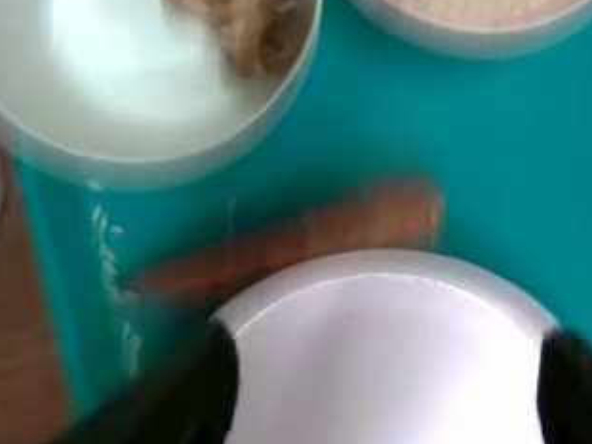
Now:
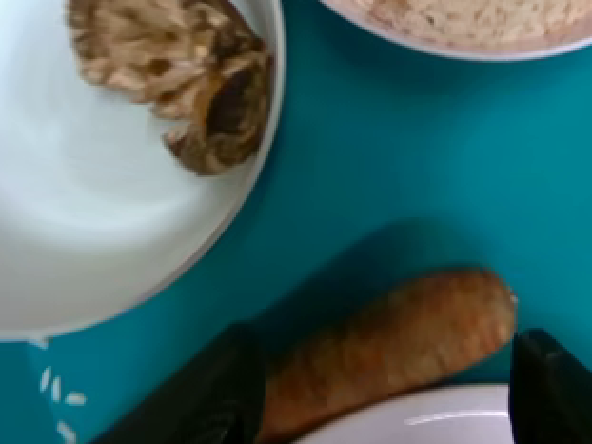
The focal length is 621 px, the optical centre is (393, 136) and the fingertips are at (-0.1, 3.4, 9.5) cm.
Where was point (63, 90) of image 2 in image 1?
[142, 5]
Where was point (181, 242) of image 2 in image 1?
[227, 121]
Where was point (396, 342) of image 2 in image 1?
[361, 216]
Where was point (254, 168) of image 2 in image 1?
[289, 76]
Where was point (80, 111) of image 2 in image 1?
[154, 21]
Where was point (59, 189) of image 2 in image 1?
[133, 75]
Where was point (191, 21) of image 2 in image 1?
out of view
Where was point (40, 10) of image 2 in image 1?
out of view
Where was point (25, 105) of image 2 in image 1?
[111, 12]
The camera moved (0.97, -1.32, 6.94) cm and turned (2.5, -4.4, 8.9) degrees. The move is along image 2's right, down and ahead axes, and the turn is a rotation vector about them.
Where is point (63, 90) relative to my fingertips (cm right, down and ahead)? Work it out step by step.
Same point in image 1: (142, 5)
Lens distortion: small
With the camera's turn undone = (142, 5) rotated by (-2.5, 4.4, -8.9) degrees = (183, 71)
Disparity in x = 183 - 63 = 120 px
Pixels from centre = 183 - 393 = -210 px
Depth = (focal length × move right - pixels from centre × move ahead) / disparity = (621 × 0.97 - (-210) × 6.94) / 120 = (602.37 - (-1457.4)) / 120 = 2059.77 / 120 = 17.2 cm
Right of the camera = (x - centre x) × depth / focal length = (63 - 393) × 17.2 / 621 = -9.1 cm
Down from the camera = (y - centre y) × depth / focal length = (90 - 136) × 17.2 / 621 = -1.3 cm
From the fingertips = (right, down, depth) - fingertips = (-9.1, -1.3, 17.2) - (-0.1, 3.4, 9.5) = (-9.0, -4.7, 7.7) cm
Between the fingers? no
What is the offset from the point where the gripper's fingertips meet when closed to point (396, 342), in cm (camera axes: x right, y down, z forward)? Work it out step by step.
Same point in image 1: (361, 216)
Lens distortion: small
With the camera's turn undone = (361, 216) rotated by (-2.5, 4.4, -8.9) degrees = (423, 244)
Disparity in y = 244 - 342 = -98 px
Pixels from centre = 244 - 136 = 108 px
Depth = (focal length × move down - pixels from centre × move ahead) / disparity = (621 × (-1.32) - 108 × 6.94) / (-98) = (-819.72 - 749.52) / (-98) = -1569.24 / (-98) = 16.0 cm
Right of the camera = (x - centre x) × depth / focal length = (396 - 393) × 16.0 / 621 = 0.1 cm
Down from the camera = (y - centre y) × depth / focal length = (342 - 136) × 16.0 / 621 = 5.3 cm
From the fingertips = (right, down, depth) - fingertips = (0.1, 5.3, 16.0) - (-0.1, 3.4, 9.5) = (0.2, 1.9, 6.5) cm
Between the fingers? no
